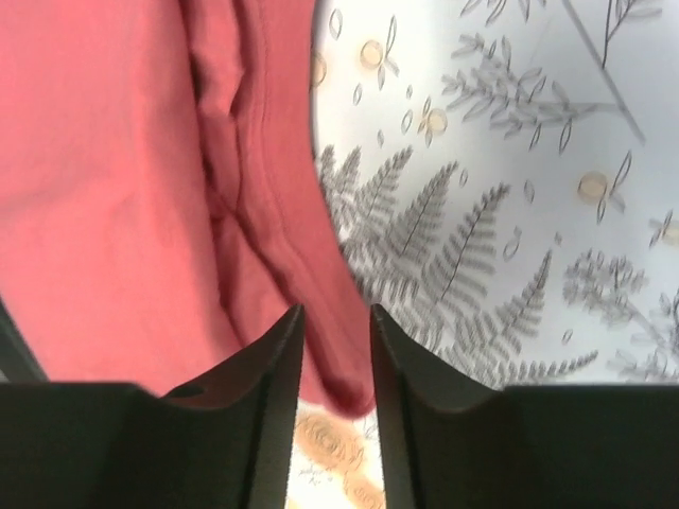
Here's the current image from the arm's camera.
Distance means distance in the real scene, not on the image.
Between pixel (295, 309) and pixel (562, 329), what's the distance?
Roughly 101 millimetres.

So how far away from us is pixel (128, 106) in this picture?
Roughly 153 millimetres.

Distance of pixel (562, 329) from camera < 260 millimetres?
Yes.

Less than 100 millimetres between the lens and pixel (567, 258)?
No.

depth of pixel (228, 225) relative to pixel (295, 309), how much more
Roughly 53 millimetres.

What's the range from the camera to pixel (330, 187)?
Roughly 176 millimetres.

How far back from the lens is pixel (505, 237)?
Roughly 152 millimetres.

